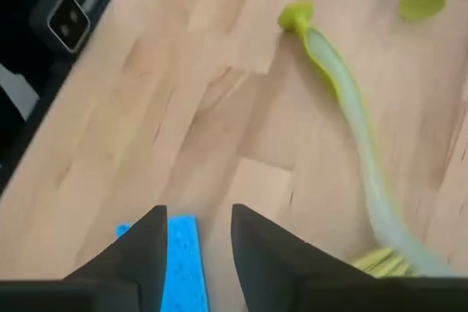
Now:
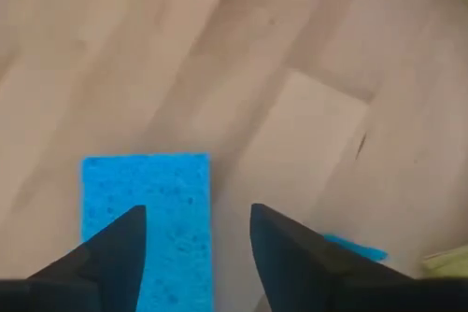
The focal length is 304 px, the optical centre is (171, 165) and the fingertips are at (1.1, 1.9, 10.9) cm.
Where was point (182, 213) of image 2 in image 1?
[181, 254]
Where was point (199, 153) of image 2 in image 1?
[188, 215]
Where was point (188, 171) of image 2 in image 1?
[182, 227]
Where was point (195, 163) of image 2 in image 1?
[186, 222]
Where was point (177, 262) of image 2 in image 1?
[181, 286]
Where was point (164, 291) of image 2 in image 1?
[175, 308]
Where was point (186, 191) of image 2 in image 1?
[182, 240]
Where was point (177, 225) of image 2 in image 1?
[178, 262]
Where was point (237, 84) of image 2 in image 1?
[209, 169]
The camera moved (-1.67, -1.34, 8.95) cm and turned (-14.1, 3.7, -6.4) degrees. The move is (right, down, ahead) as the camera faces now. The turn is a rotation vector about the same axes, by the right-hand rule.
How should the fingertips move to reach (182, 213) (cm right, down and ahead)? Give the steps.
Match in image 1: (181, 254)
Lens distortion: small
Corrected for the turn = (181, 254) rotated by (14.1, -3.7, 6.4) degrees = (156, 176)
Disparity in y = 176 - 213 = -37 px
Pixels from centre = 176 - 165 = 11 px
Depth = (focal length · move down - pixels from centre · move ahead) / disparity = (304 · (-1.34) - 11 · 8.95) / (-37) = (-407.36 - 98.45) / (-37) = -505.81 / (-37) = 13.7 cm
Right of the camera = (x - centre x) · depth / focal length = (182 - 171) · 13.7 / 304 = 0.5 cm
Down from the camera = (y - centre y) · depth / focal length = (213 - 165) · 13.7 / 304 = 2.2 cm
From the fingertips = (right, down, depth) - fingertips = (0.5, 2.2, 13.7) - (1.1, 1.9, 10.9) = (-0.6, 0.3, 2.8) cm
Between the fingers? no
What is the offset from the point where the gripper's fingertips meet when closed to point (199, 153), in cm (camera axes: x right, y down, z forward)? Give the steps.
Match in image 1: (188, 215)
Lens distortion: small
Corrected for the turn = (188, 215) rotated by (14.1, -3.7, 6.4) degrees = (167, 140)
Disparity in x = 167 - 199 = -32 px
Pixels from centre = 167 - 171 = -4 px
Depth = (focal length · move right - pixels from centre · move ahead) / disparity = (304 · (-1.67) - (-4) · 8.95) / (-32) = (-507.68 - (-35.8)) / (-32) = -471.88 / (-32) = 14.7 cm
Right of the camera = (x - centre x) · depth / focal length = (199 - 171) · 14.7 / 304 = 1.4 cm
Down from the camera = (y - centre y) · depth / focal length = (153 - 165) · 14.7 / 304 = -0.6 cm
From the fingertips = (right, down, depth) - fingertips = (1.4, -0.6, 14.7) - (1.1, 1.9, 10.9) = (0.3, -2.5, 3.8) cm
Between the fingers? no
